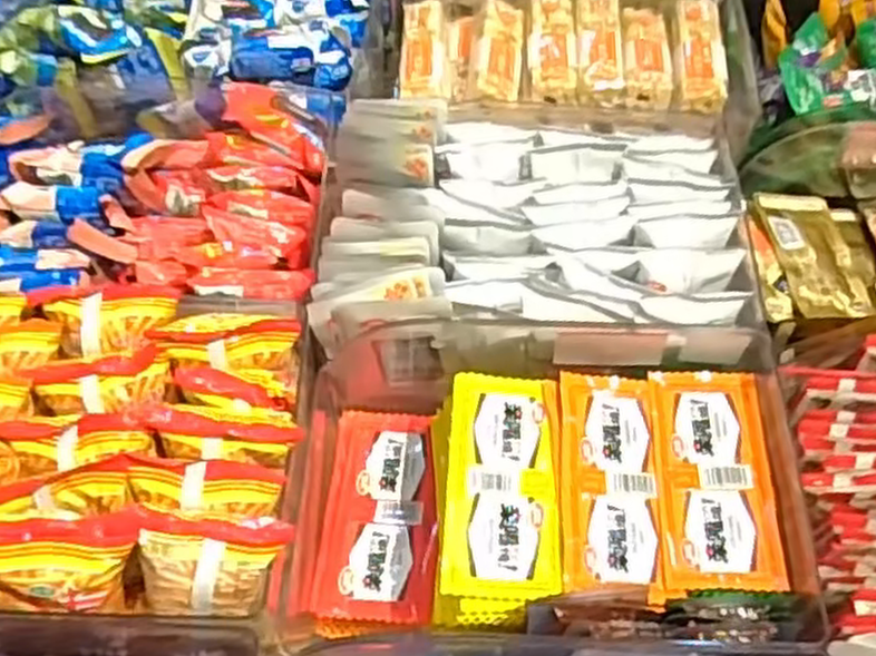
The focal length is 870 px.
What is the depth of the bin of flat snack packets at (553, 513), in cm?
54.0
